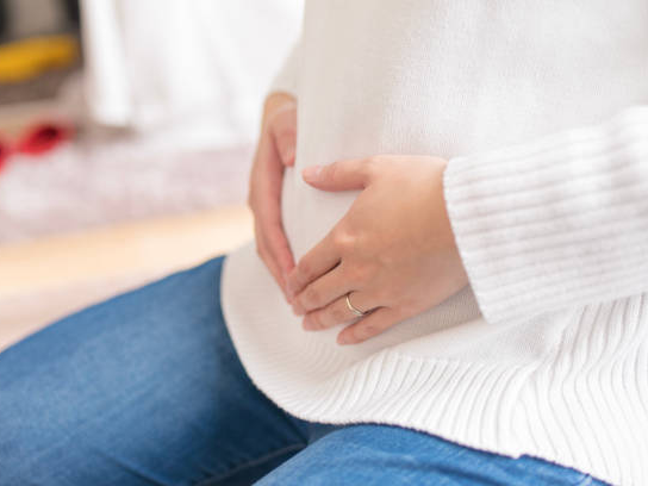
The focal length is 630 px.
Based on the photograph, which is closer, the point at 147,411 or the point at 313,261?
the point at 313,261

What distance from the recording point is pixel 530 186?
0.40 meters

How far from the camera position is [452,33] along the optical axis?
0.45 m

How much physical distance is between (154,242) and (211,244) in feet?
0.47

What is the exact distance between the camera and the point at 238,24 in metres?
1.59

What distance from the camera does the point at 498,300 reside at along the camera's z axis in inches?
16.5

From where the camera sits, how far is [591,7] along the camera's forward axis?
429 mm

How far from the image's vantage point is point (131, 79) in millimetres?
1621

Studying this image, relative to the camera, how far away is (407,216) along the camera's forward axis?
443 mm

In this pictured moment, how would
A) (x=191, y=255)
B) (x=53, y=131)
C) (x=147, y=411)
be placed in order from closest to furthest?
(x=147, y=411) < (x=191, y=255) < (x=53, y=131)

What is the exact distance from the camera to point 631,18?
428 mm

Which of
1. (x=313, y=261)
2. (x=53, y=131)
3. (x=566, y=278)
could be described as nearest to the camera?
(x=566, y=278)

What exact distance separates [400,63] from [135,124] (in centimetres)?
139

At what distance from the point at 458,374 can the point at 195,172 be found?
1.30m

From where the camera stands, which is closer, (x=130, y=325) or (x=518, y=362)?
(x=518, y=362)

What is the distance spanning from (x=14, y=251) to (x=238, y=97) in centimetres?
68

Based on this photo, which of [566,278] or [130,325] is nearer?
[566,278]

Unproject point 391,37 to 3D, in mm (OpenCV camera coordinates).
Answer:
(51, -155, 473)

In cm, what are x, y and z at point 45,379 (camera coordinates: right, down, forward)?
(-28, 14, 62)

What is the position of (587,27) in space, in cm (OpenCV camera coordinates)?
(18, -15, 43)

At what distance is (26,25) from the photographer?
358cm

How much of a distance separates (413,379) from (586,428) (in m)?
0.12

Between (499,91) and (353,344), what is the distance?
238 mm
